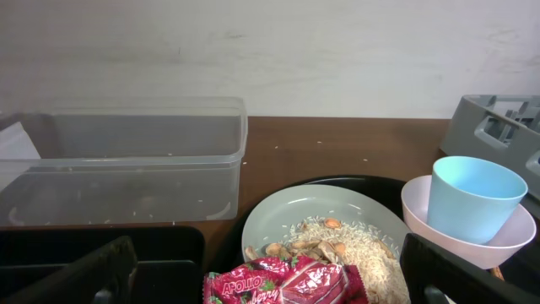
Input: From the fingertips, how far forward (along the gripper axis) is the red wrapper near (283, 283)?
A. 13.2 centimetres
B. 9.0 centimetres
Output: B
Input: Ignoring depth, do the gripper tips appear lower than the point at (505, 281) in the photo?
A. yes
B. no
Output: B
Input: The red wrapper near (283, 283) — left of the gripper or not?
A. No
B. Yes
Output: A
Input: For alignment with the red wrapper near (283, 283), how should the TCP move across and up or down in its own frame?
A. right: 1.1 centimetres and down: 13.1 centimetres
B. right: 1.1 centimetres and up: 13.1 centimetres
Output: A
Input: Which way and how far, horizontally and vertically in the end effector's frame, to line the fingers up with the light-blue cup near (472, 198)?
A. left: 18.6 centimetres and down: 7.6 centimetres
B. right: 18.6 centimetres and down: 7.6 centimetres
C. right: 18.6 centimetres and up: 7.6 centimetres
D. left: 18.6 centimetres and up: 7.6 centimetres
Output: B
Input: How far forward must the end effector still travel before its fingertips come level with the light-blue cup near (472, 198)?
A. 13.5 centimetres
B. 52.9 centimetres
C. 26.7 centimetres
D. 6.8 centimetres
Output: A
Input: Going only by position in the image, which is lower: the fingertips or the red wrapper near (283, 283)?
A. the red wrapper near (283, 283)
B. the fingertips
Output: A
